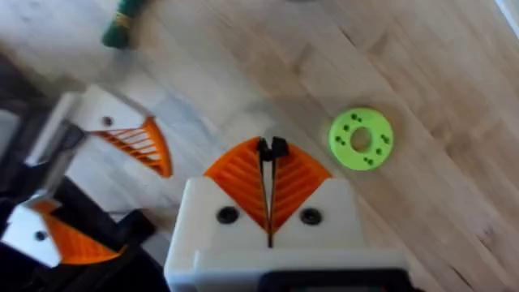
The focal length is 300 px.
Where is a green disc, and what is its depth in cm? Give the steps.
Pixel: (365, 159)
Edges: (328, 139), (392, 139)
Span in pixels = 392 - 328 = 64 px
Real span: about 9.2 cm
Distance from the camera = focal length * real span / span in pixels = 300 * 9.2 / 64 = 43.1 cm
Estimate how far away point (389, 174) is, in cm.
45.1
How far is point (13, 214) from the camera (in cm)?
26.8
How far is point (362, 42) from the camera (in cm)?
42.8
